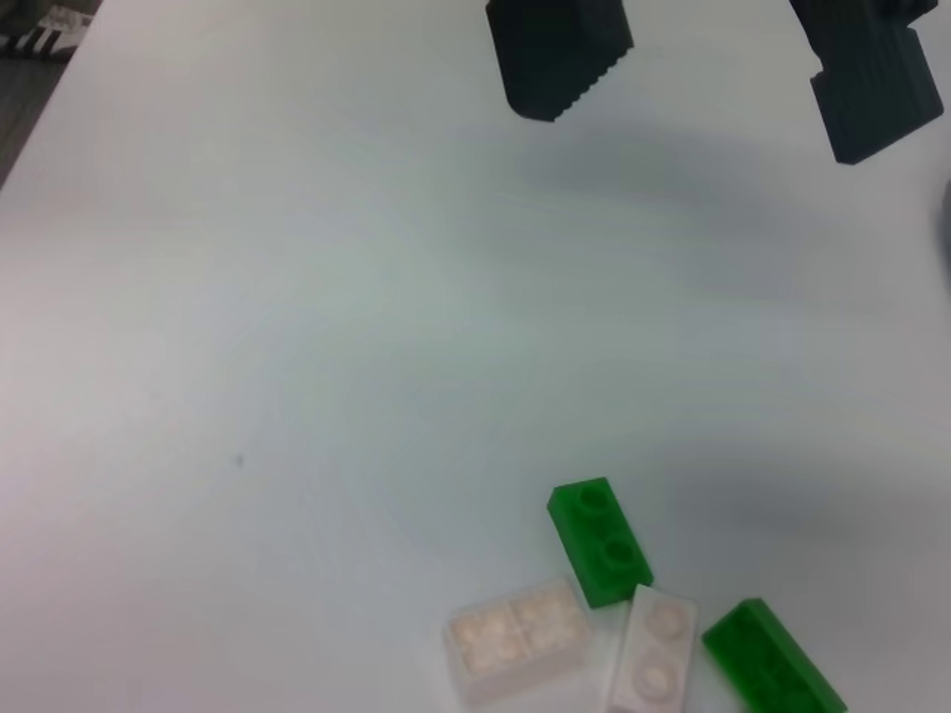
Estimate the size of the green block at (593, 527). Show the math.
Actual size ≈ 3.2 cm
Endpoints: (574, 484), (624, 598)
Size in the image = √((624 - 574)² + (598 - 484)²) = 124 px
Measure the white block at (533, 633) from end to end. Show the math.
Actual size ≈ 3.6 cm
Endpoints: (449, 662), (587, 616)
Size in the image = √((587 - 449)² + (662 - 616)²) = 145 px
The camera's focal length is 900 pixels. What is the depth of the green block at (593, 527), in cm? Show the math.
Depth = focal length × actual size / size in the image = 900 × 3.2 / 124 = 23.2 cm
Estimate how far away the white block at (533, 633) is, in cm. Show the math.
Depth = focal length × actual size / size in the image = 900 × 3.6 / 145 = 22.3 cm
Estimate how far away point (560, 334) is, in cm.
28.2
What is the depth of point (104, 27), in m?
0.360
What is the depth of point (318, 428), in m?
0.250
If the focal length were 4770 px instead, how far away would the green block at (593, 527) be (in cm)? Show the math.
Depth = focal length × actual size / size in the image = 4770 × 3.2 / 124 = 123.1 cm
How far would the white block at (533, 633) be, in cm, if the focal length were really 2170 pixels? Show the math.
Depth = focal length × actual size / size in the image = 2170 × 3.6 / 145 = 53.9 cm
